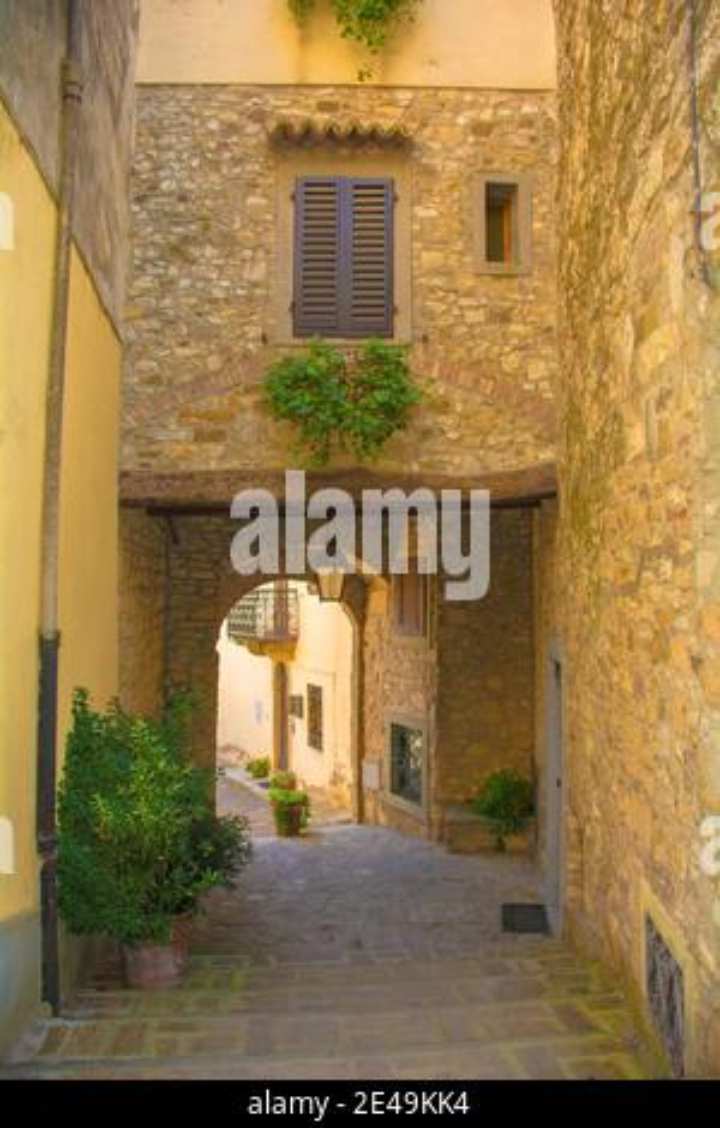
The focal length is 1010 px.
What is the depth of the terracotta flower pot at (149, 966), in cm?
497.5
